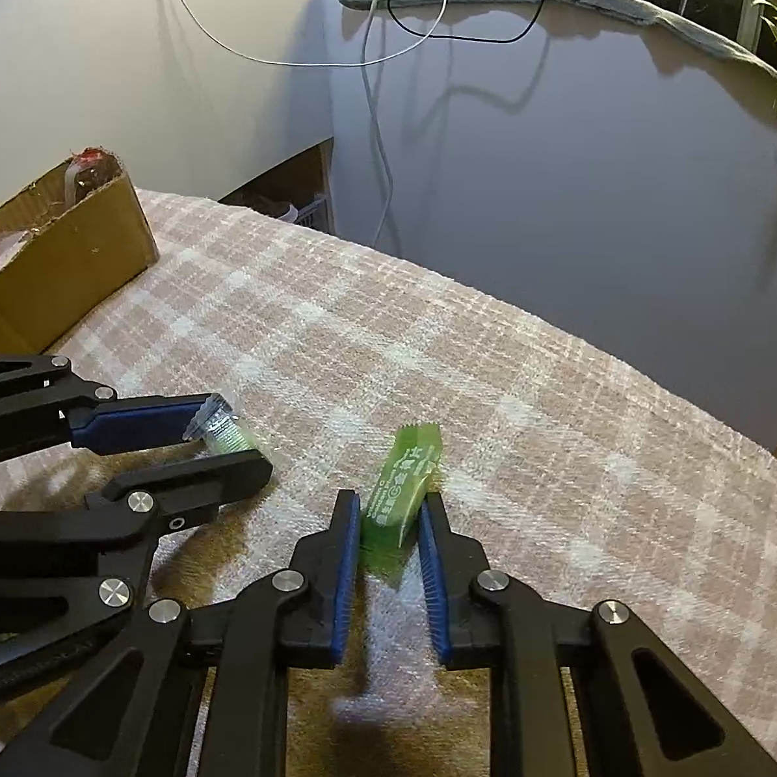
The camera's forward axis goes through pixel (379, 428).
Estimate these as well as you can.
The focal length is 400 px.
In the camera's frame, with x right, y down, z forward, what is the (x, y, z) position of the thin green sachet in centimetres?
(0.9, 1.9, 12.4)
